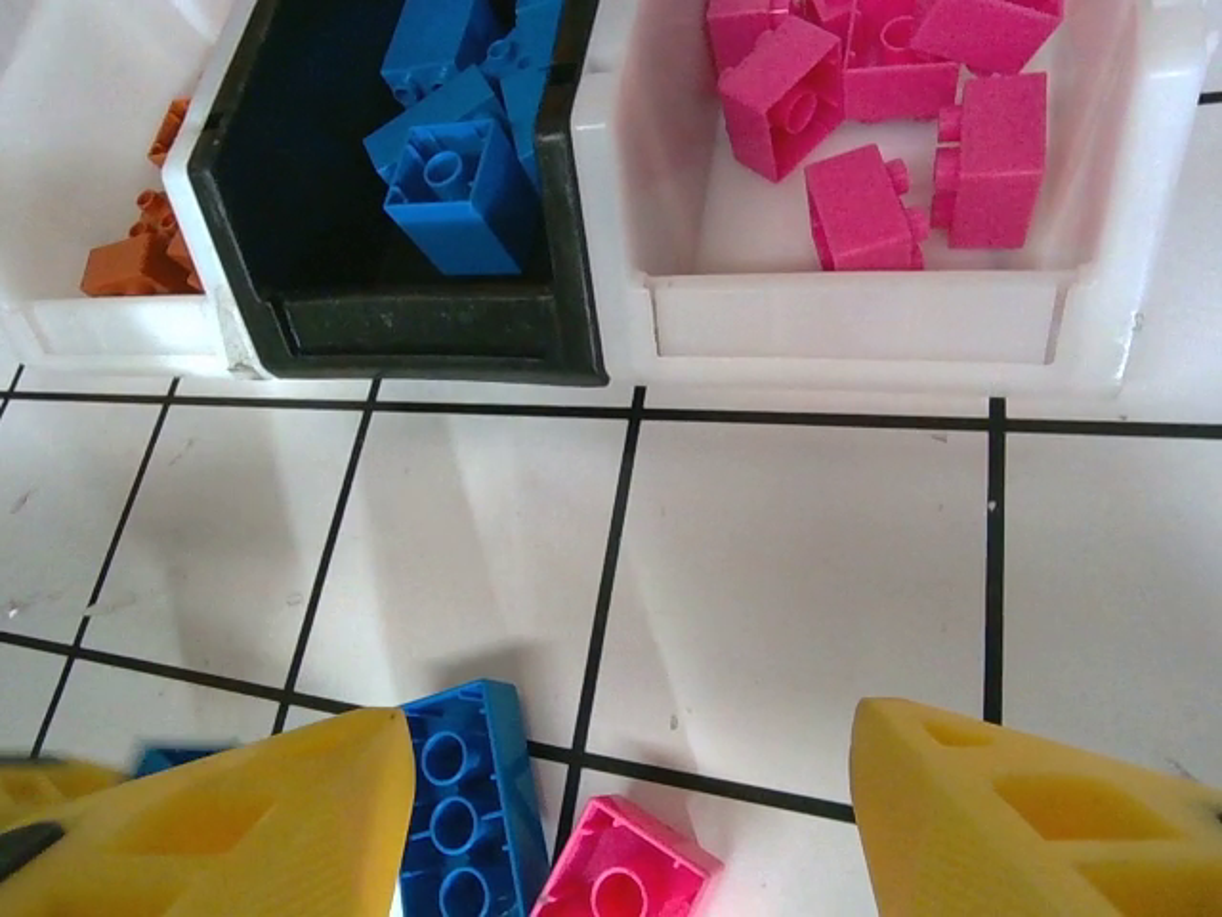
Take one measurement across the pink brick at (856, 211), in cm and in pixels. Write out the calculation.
Actual size: about 2.2 cm
Opposite edges: (812, 216), (903, 206)
Size in pixels = sqrt((903 - 812)^2 + (216 - 206)^2) = 92 px
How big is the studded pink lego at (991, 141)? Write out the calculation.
Actual size: about 4.3 cm
Opposite edges: (983, 247), (997, 76)
Size in pixels = sqrt((997 - 983)^2 + (247 - 76)^2) = 172 px
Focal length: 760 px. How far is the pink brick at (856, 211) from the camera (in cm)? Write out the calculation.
Distance = focal length * actual size / size in pixels = 760 * 2.2 / 92 = 18.2 cm
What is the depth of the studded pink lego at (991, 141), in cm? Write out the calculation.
Distance = focal length * actual size / size in pixels = 760 * 4.3 / 172 = 19.0 cm
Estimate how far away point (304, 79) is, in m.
0.242
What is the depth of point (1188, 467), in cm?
17.8
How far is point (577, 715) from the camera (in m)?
0.205
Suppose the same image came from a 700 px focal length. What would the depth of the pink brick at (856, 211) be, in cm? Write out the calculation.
Distance = focal length * actual size / size in pixels = 700 * 2.2 / 92 = 16.7 cm
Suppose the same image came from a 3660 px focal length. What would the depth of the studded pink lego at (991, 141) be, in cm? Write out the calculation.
Distance = focal length * actual size / size in pixels = 3660 * 4.3 / 172 = 91.5 cm
